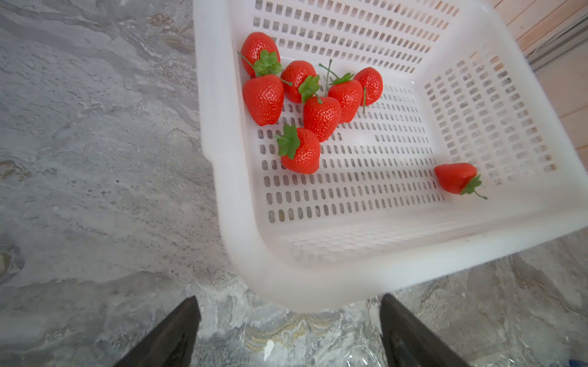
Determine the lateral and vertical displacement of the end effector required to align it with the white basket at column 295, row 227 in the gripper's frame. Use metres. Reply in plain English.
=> It's 0.006 metres right and 0.029 metres down in the gripper's frame.
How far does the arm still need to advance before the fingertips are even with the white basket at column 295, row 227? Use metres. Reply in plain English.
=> The white basket: 0.093 metres.
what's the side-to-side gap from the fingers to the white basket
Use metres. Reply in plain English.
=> Best guess: 0.006 metres right.
